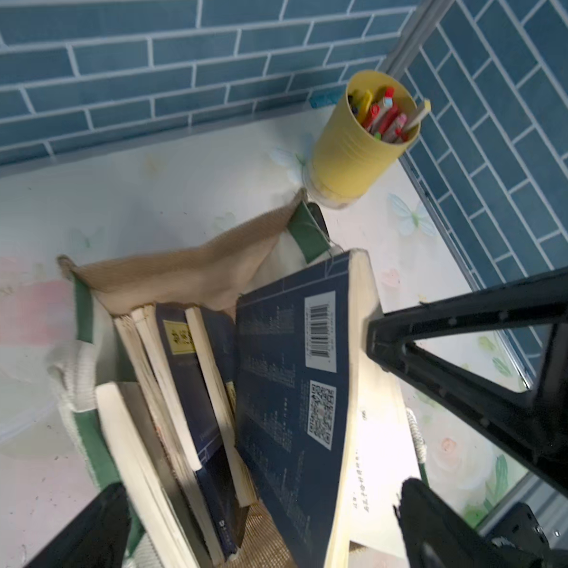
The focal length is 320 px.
Give me the side offset to the yellow pen cup, measured from the fingertips. Answer in mm.

118 millimeters to the right

Would you say the end effector should go up or down, in its camera view, to point directly at the yellow pen cup?

up

In the approach direction, what's the distance between the fingertips and the yellow pen cup in mm?

398 millimeters

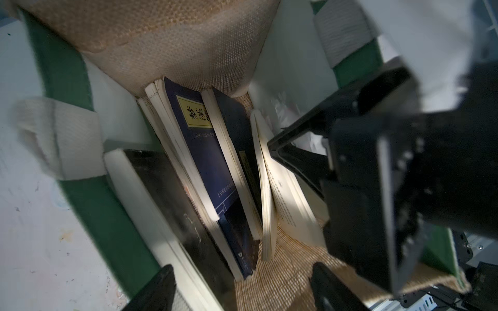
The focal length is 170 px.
Give me the side offset to the books located at <204, 167>, measured from the fingertips. Answer in mm.

41 millimeters to the left

In the approach direction, what's the distance between the fingertips and the books located at <204, 167> in mm?

93 millimeters

